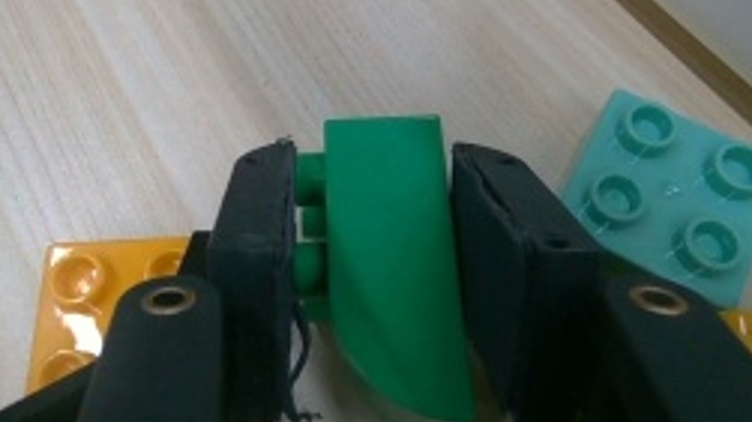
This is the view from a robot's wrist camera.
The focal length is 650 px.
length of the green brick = 0.05 m
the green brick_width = 0.02 m
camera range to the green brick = 0.09 m
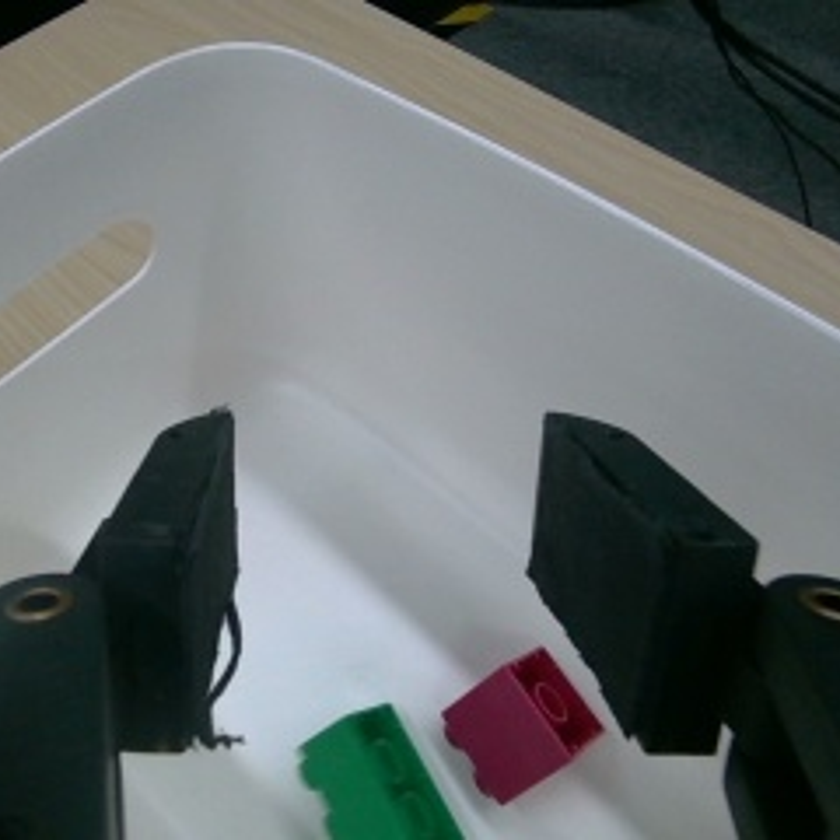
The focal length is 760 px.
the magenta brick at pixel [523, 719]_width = 0.04 m
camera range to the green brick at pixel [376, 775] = 0.22 m
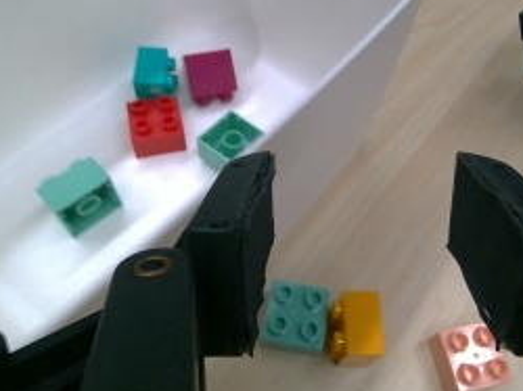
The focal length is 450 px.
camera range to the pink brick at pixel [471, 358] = 0.23 m
